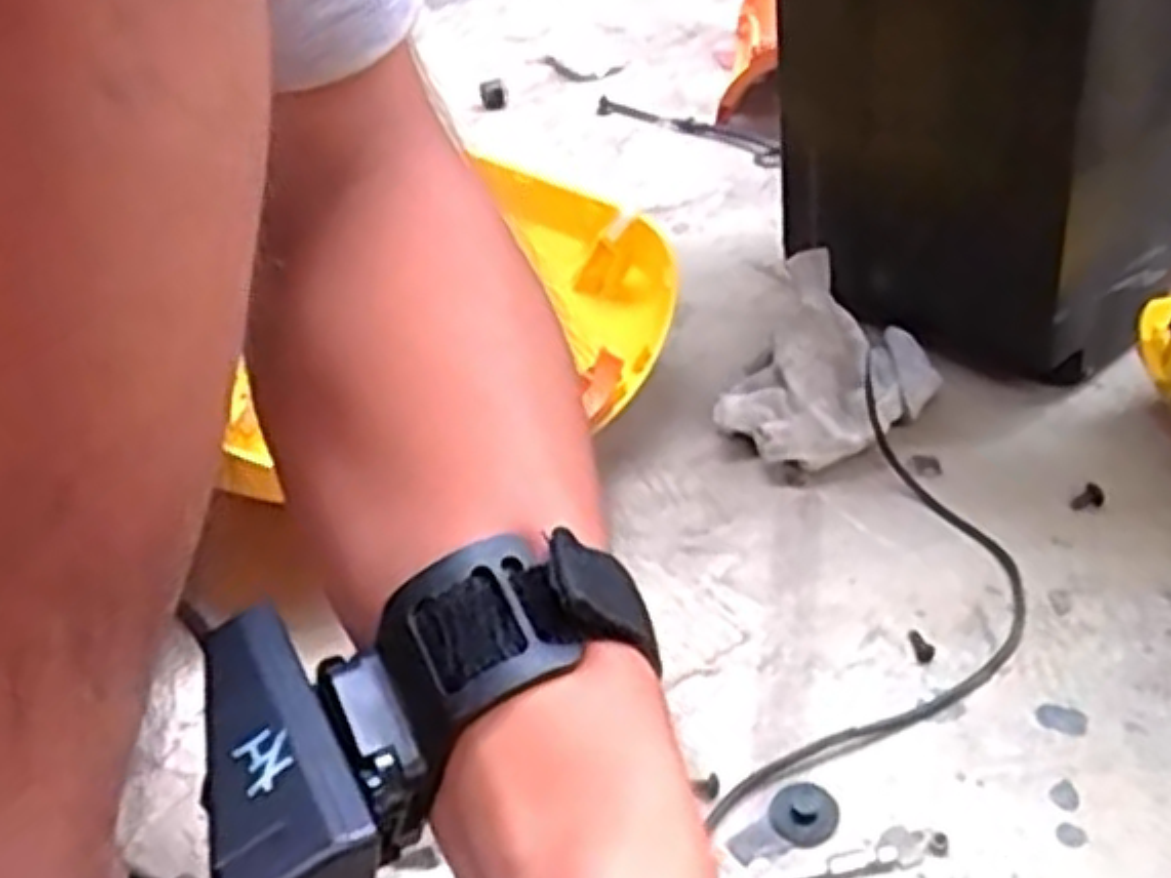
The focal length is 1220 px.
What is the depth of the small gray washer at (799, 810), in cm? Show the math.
Edge pixels: (767, 815), (840, 815)
True size ~ 2.7 cm
Apparent size = 840 - 767 = 73 px
Depth = focal length * true size / apparent size = 1220 * 2.7 / 73 = 45.1 cm
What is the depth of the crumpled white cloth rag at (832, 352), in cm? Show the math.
Edge pixels: (773, 267), (920, 414)
True size ~ 11.0 cm
Apparent size = sqrt((920 - 773)**2 + (414 - 267)**2) = 208 px
Depth = focal length * true size / apparent size = 1220 * 11.0 / 208 = 64.5 cm
